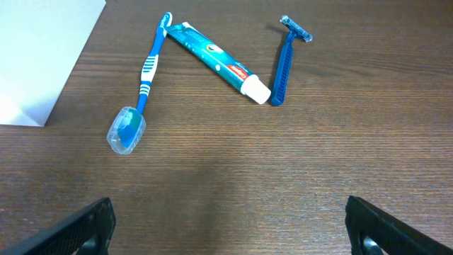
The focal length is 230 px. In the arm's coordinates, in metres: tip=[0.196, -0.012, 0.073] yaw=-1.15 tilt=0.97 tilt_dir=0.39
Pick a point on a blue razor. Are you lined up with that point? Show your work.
Blue razor: pixel (298, 32)
Going straight down, the gripper lands at: (220, 234)
Offset right in the image ≈ 0.088 m
Offset up in the image ≈ 0.215 m
Image right, in the arm's axes = (cos(yaw), sin(yaw)) = (cos(-1.15), sin(-1.15)) = (0.408, -0.913)
Image up, in the arm's axes = (-sin(yaw), cos(yaw)) = (0.913, 0.408)
Move = offset right × image right + offset up × image up = 0.088 × (0.408, -0.913) + 0.215 × (0.913, 0.408) = (0.232, 0.007) m
Goal = tip + move = (0.196, -0.012) + (0.232, 0.007) = (0.428, -0.005) m
Distance to move = √(0.232² + 0.007²) = 0.232 m
Lined up (within 0.02 m)? 0.232 ≥ 0.02, so no
